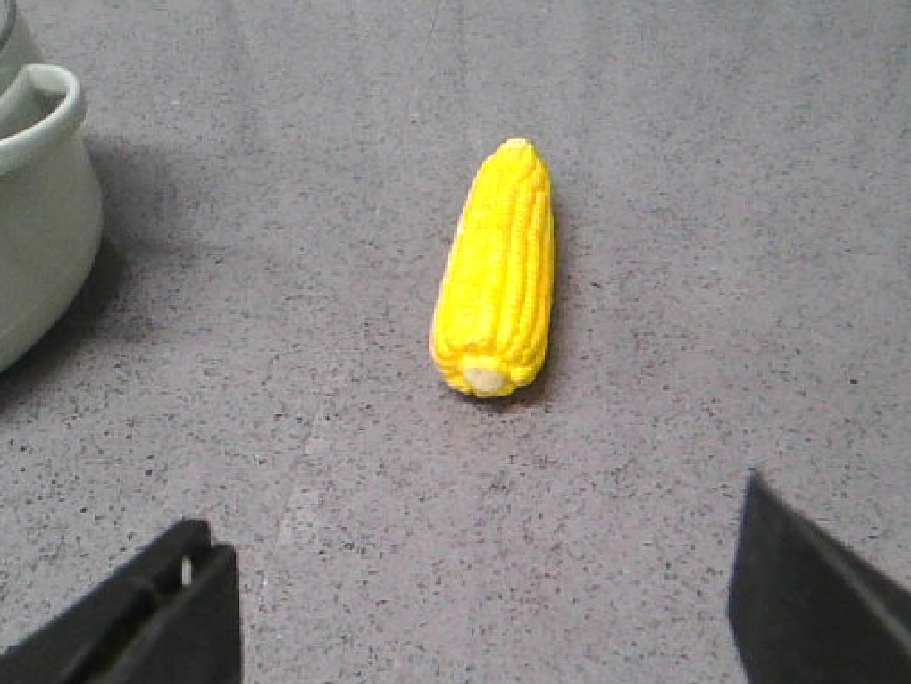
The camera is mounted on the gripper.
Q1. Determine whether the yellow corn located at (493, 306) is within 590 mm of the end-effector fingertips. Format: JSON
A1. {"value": true}

